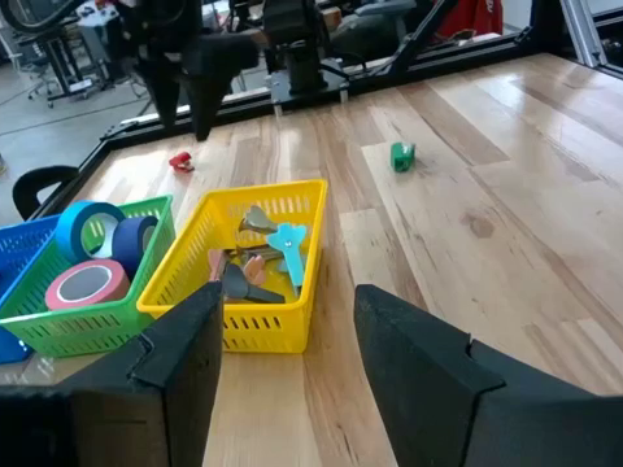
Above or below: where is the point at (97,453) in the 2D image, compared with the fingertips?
below

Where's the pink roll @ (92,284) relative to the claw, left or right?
left

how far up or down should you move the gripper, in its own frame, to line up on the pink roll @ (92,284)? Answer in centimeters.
down: 9.2 cm

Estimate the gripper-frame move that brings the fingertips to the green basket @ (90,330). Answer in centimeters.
left: 12.8 cm, then down: 11.1 cm, then forward: 16.3 cm

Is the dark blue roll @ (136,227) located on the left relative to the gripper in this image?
yes

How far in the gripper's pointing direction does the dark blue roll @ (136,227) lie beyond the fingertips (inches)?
approx. 9.6 in

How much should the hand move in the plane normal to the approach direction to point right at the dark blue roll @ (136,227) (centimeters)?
left: 11.1 cm, then down: 6.0 cm

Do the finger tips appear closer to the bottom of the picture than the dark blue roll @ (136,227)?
yes

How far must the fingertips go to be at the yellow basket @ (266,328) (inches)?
approx. 6.5 in

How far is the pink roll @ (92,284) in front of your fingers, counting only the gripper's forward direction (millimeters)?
approx. 198 mm

